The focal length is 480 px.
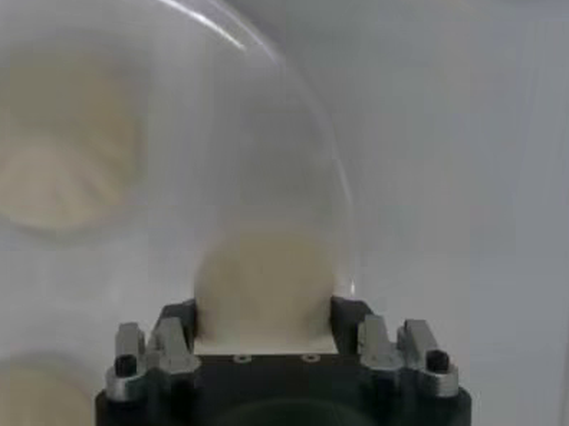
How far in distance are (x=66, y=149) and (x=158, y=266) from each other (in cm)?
7.6

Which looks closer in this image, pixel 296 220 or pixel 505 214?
pixel 296 220

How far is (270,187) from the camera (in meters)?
0.26

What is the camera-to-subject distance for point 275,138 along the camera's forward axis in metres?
0.26

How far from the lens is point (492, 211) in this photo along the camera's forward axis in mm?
340

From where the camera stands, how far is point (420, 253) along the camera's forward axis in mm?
320

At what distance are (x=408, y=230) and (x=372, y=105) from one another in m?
0.08

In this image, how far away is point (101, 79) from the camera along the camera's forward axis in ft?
0.74

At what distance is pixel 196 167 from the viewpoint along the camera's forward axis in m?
0.25

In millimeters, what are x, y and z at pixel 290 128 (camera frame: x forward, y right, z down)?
(255, 3, -45)

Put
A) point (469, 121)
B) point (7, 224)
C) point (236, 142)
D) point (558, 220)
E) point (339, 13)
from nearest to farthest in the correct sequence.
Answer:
point (7, 224) < point (236, 142) < point (339, 13) < point (469, 121) < point (558, 220)

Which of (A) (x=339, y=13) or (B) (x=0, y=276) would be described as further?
(A) (x=339, y=13)

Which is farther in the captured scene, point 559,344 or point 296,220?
point 559,344

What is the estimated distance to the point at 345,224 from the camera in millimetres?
277

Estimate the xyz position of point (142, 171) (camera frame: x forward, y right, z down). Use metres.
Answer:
(0.240, -0.074, -0.022)

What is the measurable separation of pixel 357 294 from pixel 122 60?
19.2 cm

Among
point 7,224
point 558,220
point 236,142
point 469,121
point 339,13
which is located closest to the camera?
point 7,224

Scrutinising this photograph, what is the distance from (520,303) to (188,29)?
0.30m

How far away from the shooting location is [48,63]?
0.704ft

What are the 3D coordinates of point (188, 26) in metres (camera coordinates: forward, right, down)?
(0.230, -0.048, -0.093)

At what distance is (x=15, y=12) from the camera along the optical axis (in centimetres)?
20.3

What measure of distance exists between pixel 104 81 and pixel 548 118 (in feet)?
1.00

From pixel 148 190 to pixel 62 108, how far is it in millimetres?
58
